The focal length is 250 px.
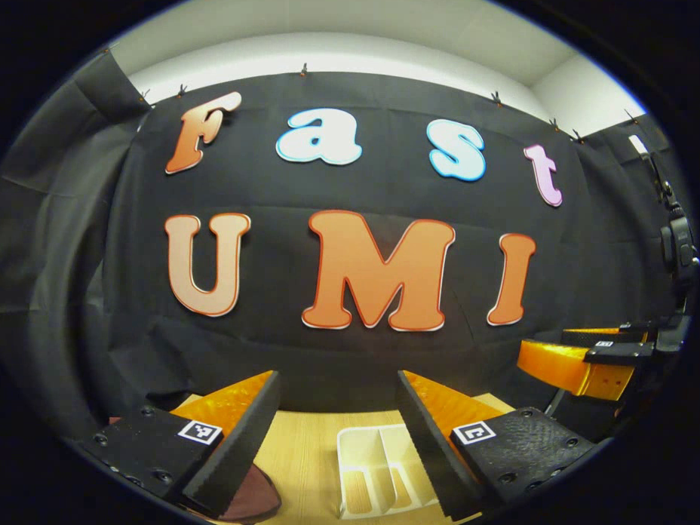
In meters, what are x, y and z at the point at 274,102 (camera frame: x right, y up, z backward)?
(-0.240, 0.607, -0.602)

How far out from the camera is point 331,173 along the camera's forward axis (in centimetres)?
62.6

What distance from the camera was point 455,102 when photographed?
0.697 m

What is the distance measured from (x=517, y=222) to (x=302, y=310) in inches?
31.48

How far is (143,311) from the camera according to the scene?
1.861ft

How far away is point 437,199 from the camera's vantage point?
653 mm

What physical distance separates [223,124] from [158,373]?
965 mm

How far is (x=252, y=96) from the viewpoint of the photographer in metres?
0.590

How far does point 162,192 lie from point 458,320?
40.82 inches

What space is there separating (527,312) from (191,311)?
1146mm

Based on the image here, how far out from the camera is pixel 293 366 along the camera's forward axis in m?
0.622

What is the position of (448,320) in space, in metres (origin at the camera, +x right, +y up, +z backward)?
(0.296, -0.196, -0.659)

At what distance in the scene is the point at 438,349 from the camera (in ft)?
2.161

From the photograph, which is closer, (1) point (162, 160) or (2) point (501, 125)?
(1) point (162, 160)

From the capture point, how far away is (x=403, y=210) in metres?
0.651
